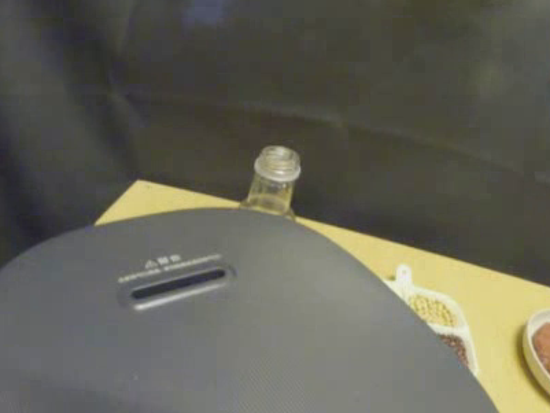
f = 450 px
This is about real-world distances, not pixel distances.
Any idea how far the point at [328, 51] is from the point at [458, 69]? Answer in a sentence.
Measured in 3D, the distance from the point at [328, 51] to the point at [458, 69] is 18 centimetres.
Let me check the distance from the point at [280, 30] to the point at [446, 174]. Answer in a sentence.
The point at [280, 30] and the point at [446, 174] are 36 centimetres apart.
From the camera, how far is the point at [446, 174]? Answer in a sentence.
The distance between the lens and the point at [446, 174] is 65 centimetres.
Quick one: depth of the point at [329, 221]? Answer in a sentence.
From the lens, the point at [329, 221] is about 73 centimetres away.
